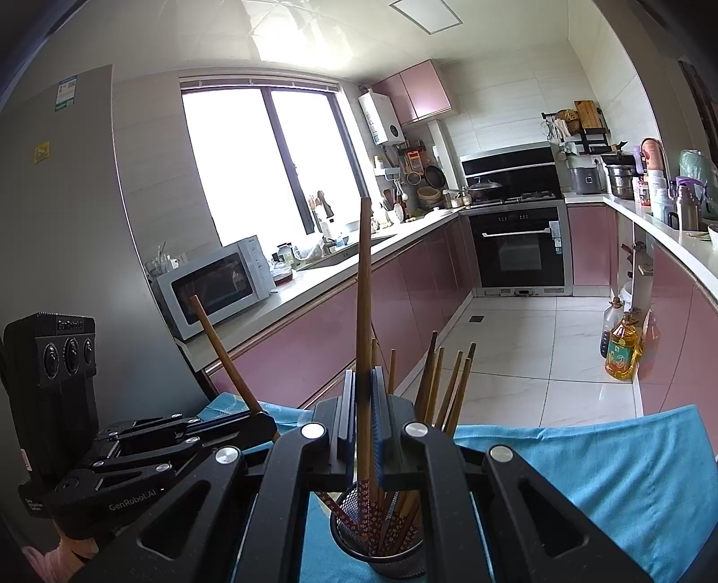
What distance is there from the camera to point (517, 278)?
6.626ft

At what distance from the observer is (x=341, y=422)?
8.3 cm

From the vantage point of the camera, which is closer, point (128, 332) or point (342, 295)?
point (128, 332)

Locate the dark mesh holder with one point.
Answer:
(379, 534)

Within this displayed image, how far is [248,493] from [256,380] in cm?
82.7

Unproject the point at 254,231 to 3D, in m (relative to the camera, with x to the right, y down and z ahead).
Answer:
(-0.636, -0.473, 1.520)

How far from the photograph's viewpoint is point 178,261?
3.509ft

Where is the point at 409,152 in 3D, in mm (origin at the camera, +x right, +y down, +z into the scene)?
(488, -1557, 2369)

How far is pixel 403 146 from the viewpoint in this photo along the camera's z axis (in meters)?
2.373

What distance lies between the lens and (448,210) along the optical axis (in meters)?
2.093

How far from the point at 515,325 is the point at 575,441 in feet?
5.667

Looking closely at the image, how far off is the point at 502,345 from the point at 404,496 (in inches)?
65.18

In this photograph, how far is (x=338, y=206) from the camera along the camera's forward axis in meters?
2.098

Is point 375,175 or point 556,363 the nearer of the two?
point 556,363

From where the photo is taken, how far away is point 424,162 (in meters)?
2.430

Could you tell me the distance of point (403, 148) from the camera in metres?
2.376

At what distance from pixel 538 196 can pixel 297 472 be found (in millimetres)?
2381

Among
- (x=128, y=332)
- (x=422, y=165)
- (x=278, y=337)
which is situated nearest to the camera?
(x=128, y=332)
